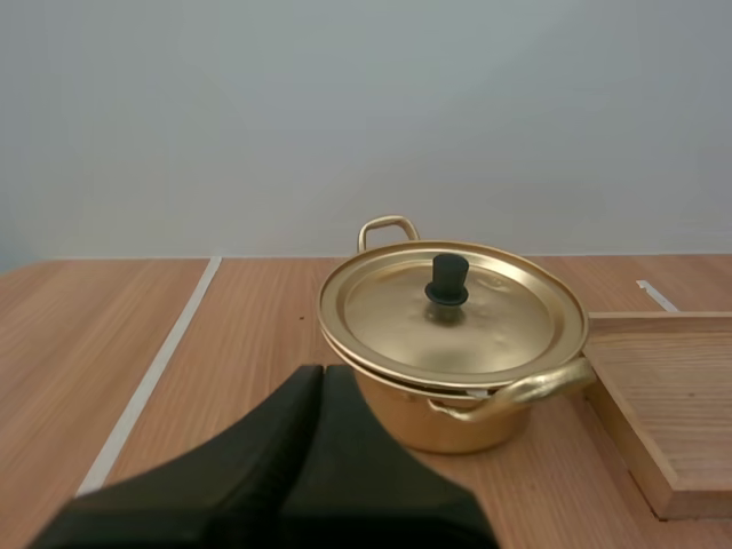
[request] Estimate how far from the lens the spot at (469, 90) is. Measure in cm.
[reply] 41 cm.
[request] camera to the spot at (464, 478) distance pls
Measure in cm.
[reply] 26 cm.
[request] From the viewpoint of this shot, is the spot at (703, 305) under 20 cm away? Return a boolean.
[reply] False
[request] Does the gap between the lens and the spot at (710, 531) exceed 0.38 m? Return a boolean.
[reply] False
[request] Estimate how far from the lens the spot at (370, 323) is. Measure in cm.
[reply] 27 cm.
